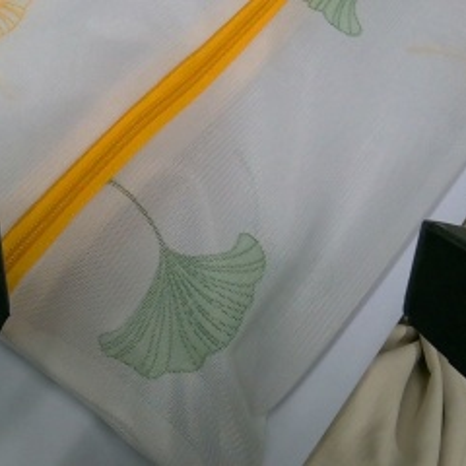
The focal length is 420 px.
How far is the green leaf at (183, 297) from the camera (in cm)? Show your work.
True size ≈ 3.1 cm
Edge pixels: (154, 280), (238, 329)
Size in pixels = √((238 - 154)² + (329 - 280)²) = 97 px
Depth = focal length · true size / size in pixels = 420 · 3.1 / 97 = 13.4 cm
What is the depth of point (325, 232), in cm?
14.4
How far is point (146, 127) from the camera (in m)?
0.144
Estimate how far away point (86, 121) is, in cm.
14.2
